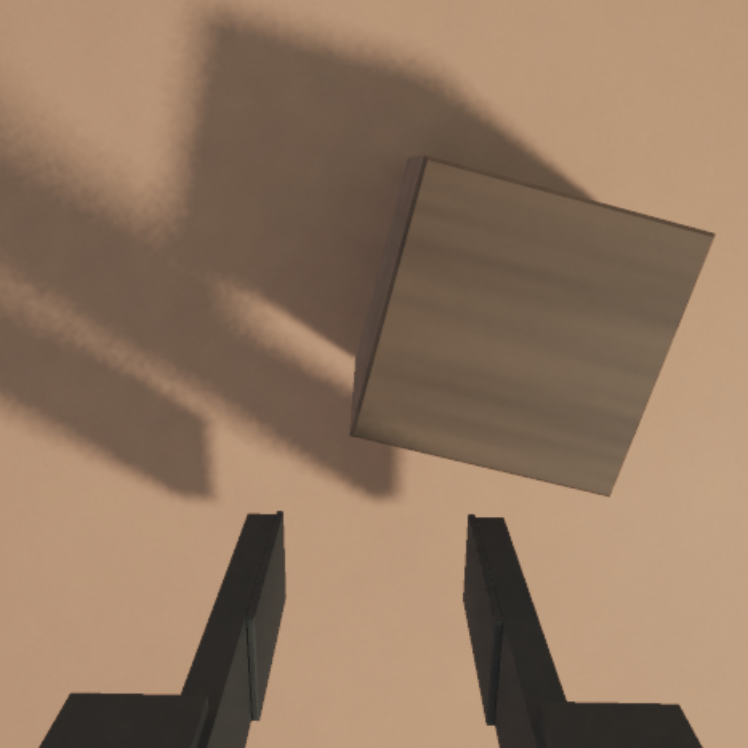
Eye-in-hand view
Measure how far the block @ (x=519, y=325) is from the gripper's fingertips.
approx. 5.2 centimeters
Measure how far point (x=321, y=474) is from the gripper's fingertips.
approx. 2.1 centimeters
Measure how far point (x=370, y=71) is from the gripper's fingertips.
approx. 8.0 centimeters
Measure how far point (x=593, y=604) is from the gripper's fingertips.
approx. 5.3 centimeters
